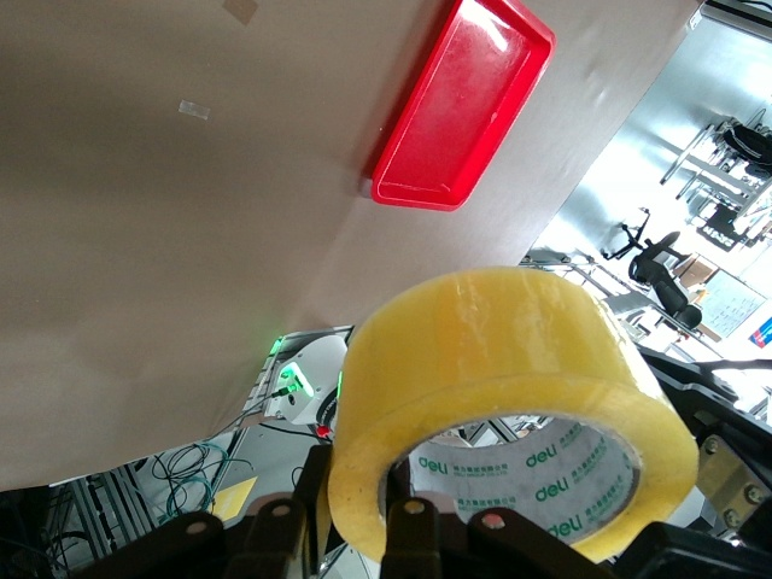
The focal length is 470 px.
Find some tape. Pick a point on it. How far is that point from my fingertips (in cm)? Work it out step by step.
Where the fingertips would meet: pixel (360, 471), depth ≈ 16.4 cm
Tape: pixel (480, 344), depth ≈ 12.1 cm
Ahead = object depth − fingertip depth = 12.1 − 16.4 = -4.3 cm
Right of the fingertips ≈ 3.4 cm
Down from the fingertips ≈ -4.9 cm
Distance = √(ahead² + right² + down²) = √((-4.3)² + 3.4² + (-4.9)²) = 7.4 cm
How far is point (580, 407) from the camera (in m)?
0.117
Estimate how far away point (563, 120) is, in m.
1.016
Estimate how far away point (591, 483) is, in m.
0.165
